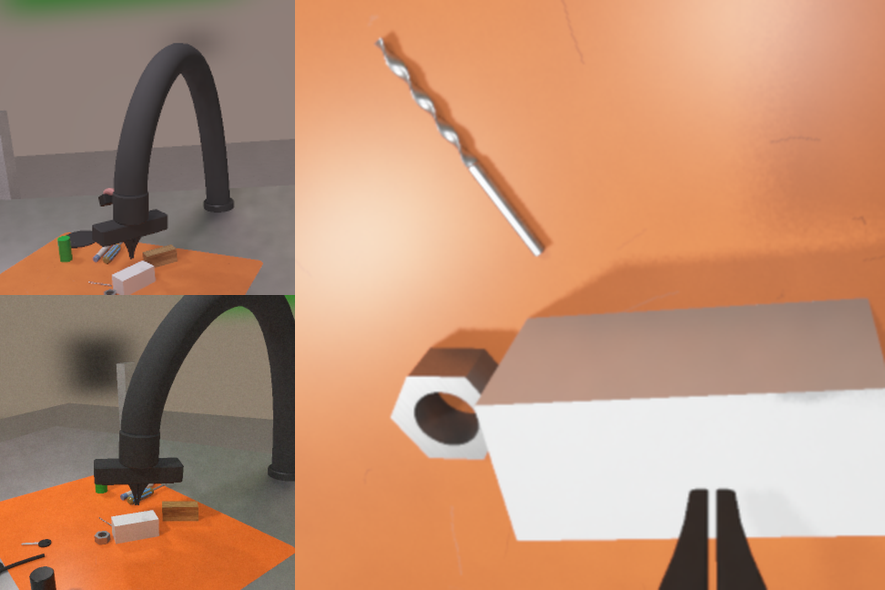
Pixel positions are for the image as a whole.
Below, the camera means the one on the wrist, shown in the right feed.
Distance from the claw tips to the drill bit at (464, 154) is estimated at 92 millimetres.
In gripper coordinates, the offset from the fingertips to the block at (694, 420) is 4 millimetres to the left, 0 millimetres up and 21 millimetres forward.
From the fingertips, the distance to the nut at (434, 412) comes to 96 millimetres.
